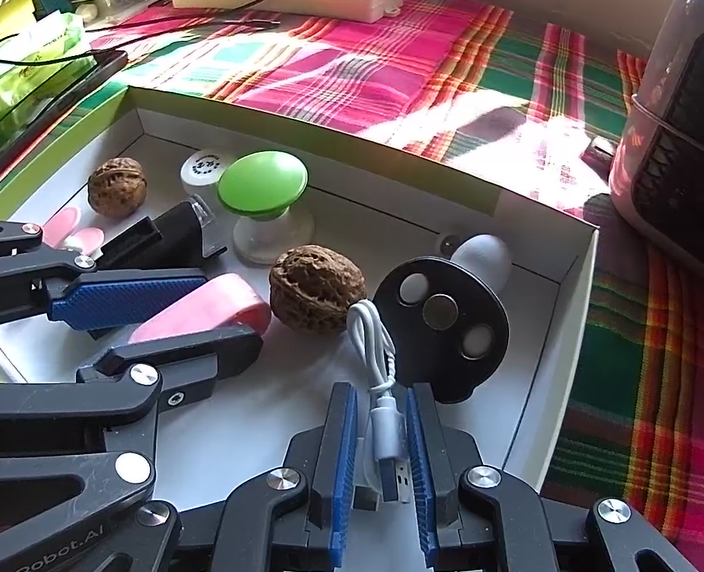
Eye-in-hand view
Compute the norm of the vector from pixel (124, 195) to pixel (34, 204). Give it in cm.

5.9

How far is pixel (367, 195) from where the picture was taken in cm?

17.2

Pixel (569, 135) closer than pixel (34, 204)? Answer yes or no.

no

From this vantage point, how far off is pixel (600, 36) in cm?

34.1

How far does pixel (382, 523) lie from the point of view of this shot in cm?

11.0

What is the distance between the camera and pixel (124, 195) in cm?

16.9

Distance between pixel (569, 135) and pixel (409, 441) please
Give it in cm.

20.9

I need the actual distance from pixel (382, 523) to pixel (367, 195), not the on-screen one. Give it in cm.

12.3

